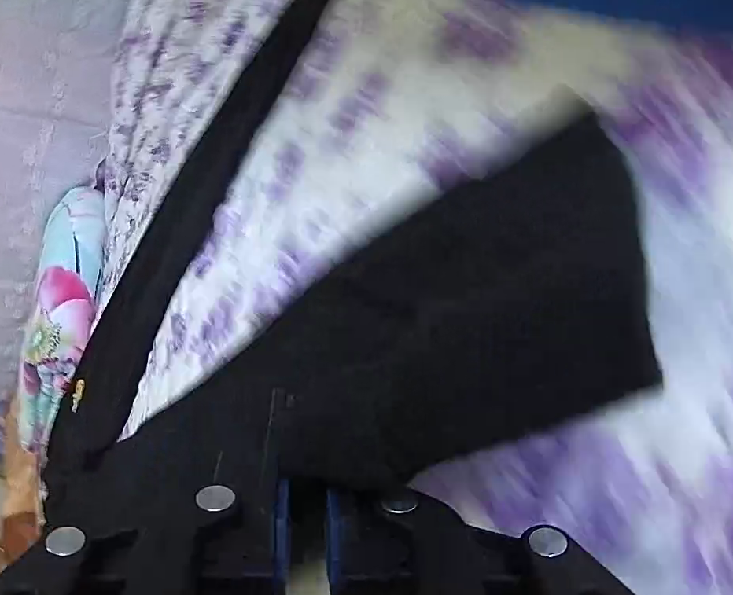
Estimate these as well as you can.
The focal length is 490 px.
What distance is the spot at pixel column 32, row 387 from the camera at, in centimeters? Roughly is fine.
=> 68 centimeters.
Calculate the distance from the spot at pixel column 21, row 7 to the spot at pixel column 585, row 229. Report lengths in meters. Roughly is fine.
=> 0.89 meters.
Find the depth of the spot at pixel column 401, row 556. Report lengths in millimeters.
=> 73 millimeters.
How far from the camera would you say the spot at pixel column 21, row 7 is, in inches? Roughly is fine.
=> 21 inches.
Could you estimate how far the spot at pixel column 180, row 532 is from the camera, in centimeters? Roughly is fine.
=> 7 centimeters.
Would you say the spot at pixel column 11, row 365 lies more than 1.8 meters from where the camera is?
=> Nope.
